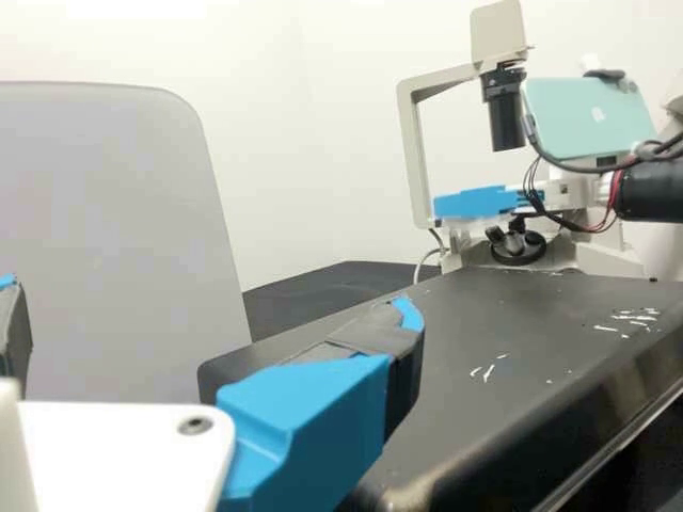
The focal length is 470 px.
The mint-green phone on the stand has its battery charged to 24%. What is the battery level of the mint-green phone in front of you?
The phone's battery is at 24%.
Need depth of the spot at x=459, y=417 from the camera.
Close to 22 centimeters.
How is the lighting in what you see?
The scene is brightly and evenly lit.
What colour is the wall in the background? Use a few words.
A plain, whitish wall
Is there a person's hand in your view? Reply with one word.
No
